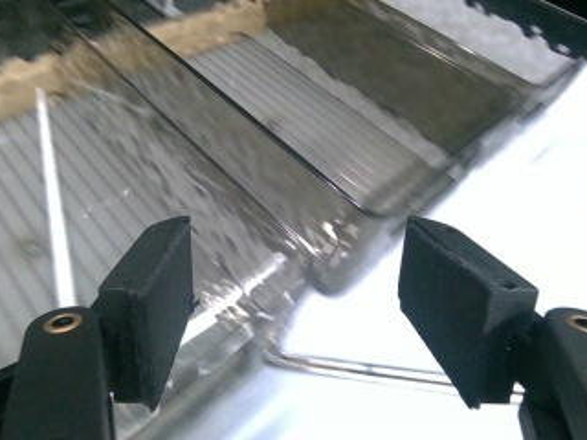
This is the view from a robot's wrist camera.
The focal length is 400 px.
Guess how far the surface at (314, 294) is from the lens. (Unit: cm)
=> 22.9 cm
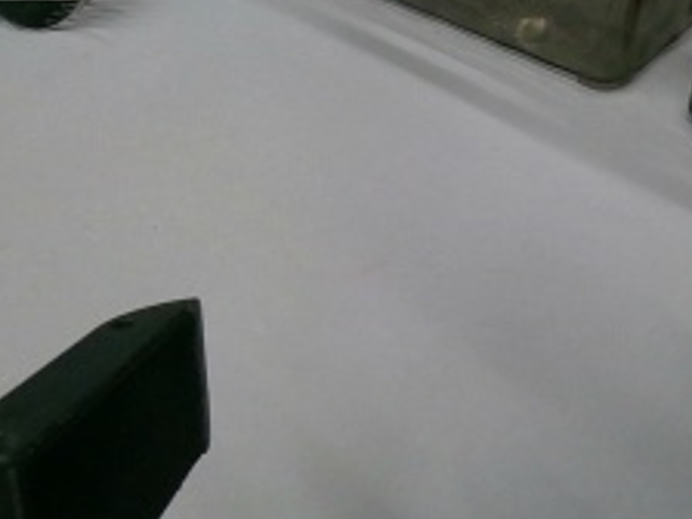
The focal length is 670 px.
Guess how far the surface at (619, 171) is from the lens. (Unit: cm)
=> 18.7 cm
